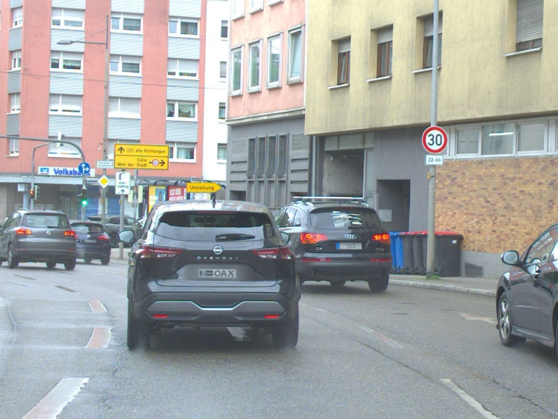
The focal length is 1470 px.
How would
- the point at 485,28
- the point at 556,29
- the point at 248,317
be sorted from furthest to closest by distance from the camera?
the point at 485,28
the point at 556,29
the point at 248,317

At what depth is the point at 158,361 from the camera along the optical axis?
14615 millimetres

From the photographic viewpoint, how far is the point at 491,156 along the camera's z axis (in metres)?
34.2

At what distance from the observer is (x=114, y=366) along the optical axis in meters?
14.1

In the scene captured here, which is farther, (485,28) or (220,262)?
(485,28)

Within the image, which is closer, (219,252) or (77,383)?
(77,383)

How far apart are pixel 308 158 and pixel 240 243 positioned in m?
33.2

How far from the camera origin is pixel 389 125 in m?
39.8

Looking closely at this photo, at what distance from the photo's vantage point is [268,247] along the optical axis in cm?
1480

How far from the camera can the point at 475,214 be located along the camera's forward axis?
115 feet

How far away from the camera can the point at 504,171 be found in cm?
3355

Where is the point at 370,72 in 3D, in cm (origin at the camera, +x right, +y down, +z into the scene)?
(254, -377, 4090)

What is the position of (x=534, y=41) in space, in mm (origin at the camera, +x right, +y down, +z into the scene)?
(5538, -3614, 31830)

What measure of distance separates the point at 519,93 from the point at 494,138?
8.06ft

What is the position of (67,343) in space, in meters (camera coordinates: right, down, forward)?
(-2.35, 1.48, 16.47)

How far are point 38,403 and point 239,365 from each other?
3.25m

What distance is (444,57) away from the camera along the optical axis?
36.6 metres

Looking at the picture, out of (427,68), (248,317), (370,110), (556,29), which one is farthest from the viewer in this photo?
(370,110)

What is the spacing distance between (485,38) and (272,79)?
1813cm

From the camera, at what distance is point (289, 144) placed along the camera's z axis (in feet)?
163

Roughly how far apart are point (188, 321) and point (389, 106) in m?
25.4

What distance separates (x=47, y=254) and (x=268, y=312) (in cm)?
2595

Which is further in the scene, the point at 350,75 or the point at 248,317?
the point at 350,75
